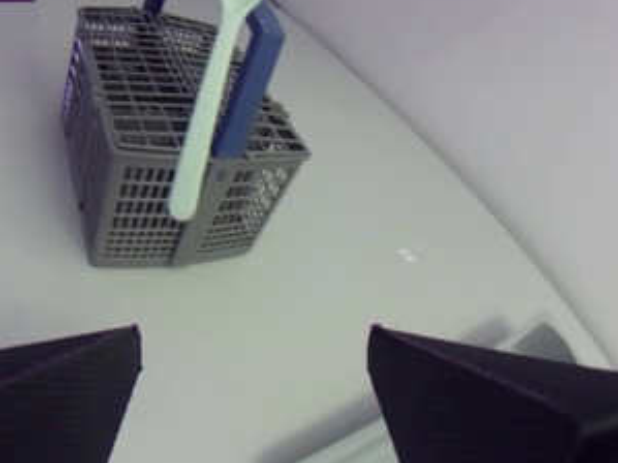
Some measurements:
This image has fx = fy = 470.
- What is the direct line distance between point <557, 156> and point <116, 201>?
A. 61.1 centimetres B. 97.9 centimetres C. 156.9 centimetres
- A. 61.1 centimetres
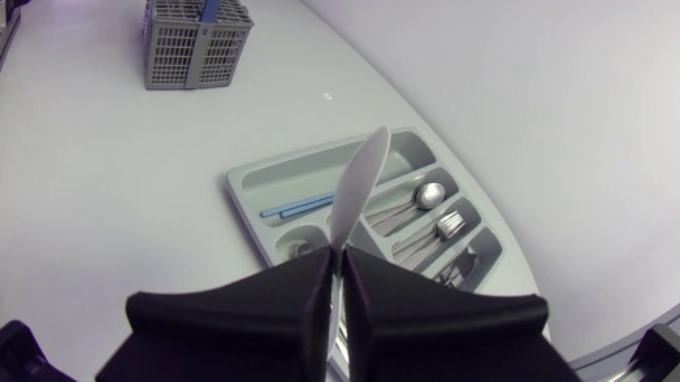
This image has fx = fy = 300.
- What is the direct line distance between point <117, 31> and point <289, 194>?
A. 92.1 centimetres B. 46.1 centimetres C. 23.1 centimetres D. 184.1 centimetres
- B. 46.1 centimetres
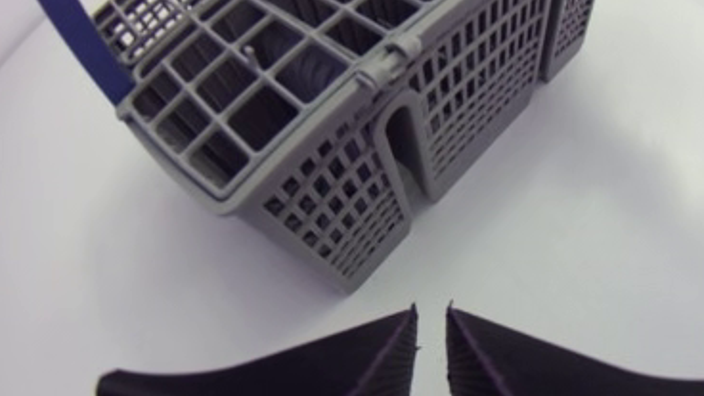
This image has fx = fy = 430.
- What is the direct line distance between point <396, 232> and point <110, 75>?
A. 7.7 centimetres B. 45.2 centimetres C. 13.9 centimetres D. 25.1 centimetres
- C. 13.9 centimetres
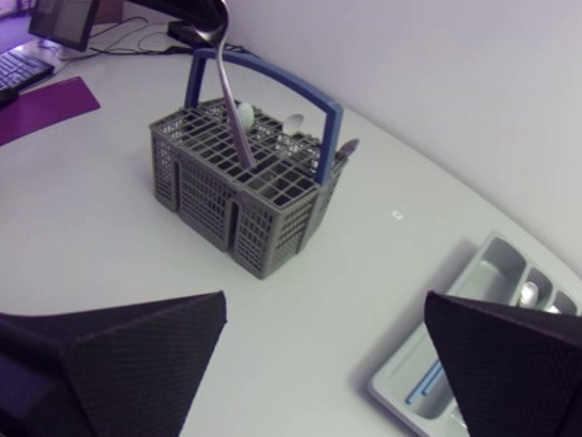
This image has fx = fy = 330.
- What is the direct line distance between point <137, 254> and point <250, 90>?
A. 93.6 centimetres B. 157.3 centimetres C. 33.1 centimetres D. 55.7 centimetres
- D. 55.7 centimetres
